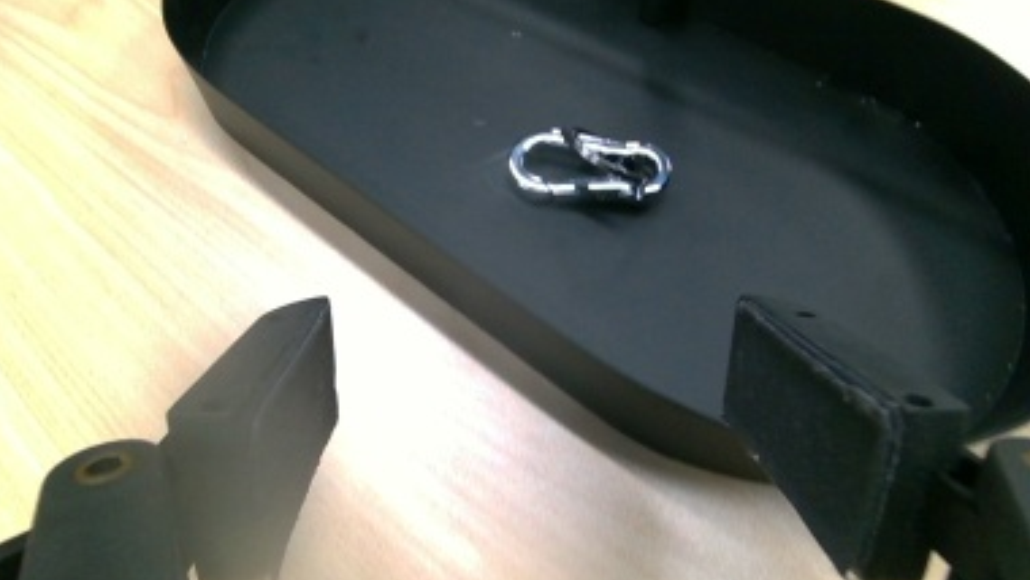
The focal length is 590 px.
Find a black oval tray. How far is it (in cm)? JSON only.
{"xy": [857, 136], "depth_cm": 19.0}
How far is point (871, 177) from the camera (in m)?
0.18
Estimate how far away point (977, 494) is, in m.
0.06
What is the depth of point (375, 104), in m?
0.21
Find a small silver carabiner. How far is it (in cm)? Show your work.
Location: (632, 166)
Endpoints: (510, 158), (670, 170)
Size in the image = sqrt((670 - 510)^2 + (170 - 158)^2) = 160 px
Physical size: about 4.9 cm
Depth = focal length * physical size / size in the image = 590 * 4.9 / 160 = 18.1 cm
